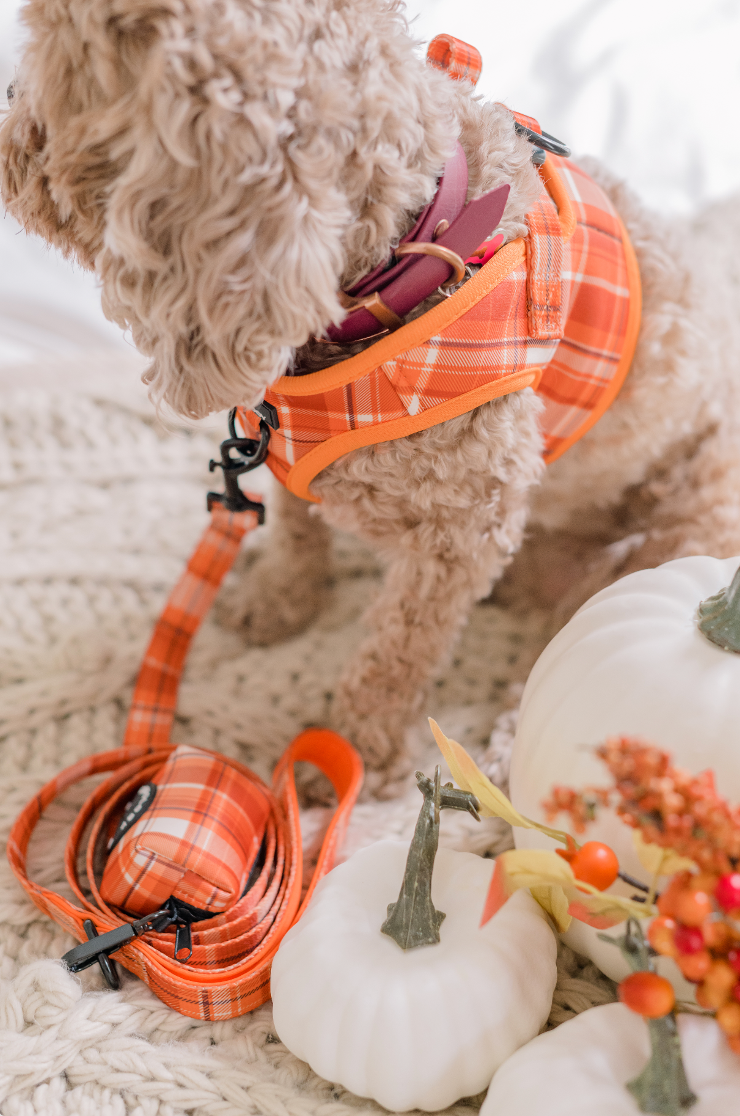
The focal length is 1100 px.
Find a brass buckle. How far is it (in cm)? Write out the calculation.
Location: (440, 255)
Edges: (399, 244), (464, 273)
Size in pixels = sqrt((464 - 399)**2 + (273 - 244)**2) = 71 px
Actual size ~ 3.4 cm
Depth = focal length * actual size / size in pixels = 1100 * 3.4 / 71 = 52.7 cm
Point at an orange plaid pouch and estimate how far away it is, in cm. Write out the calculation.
Location: (185, 839)
Edges: (125, 911), (239, 772)
Size in pixels = sqrt((239 - 125)**2 + (911 - 772)**2) = 180 px
Actual size ~ 9.3 cm
Depth = focal length * actual size / size in pixels = 1100 * 9.3 / 180 = 56.8 cm
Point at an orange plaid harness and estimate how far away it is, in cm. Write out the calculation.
Location: (482, 341)
Edges: (268, 466), (633, 254)
Size in pixels = sqrt((633 - 268)**2 + (466 - 254)**2) = 422 px
Actual size ~ 21.9 cm
Depth = focal length * actual size / size in pixels = 1100 * 21.9 / 422 = 57.1 cm
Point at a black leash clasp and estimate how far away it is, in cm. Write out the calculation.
Location: (112, 943)
Edges: (67, 968), (172, 912)
Size in pixels = sqrt((172 - 67)**2 + (968 - 912)**2) = 119 px
Actual size ~ 5.9 cm
Depth = focal length * actual size / size in pixels = 1100 * 5.9 / 119 = 54.5 cm
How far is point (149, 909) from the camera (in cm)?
57.0
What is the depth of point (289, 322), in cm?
48.4
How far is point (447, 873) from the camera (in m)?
0.532
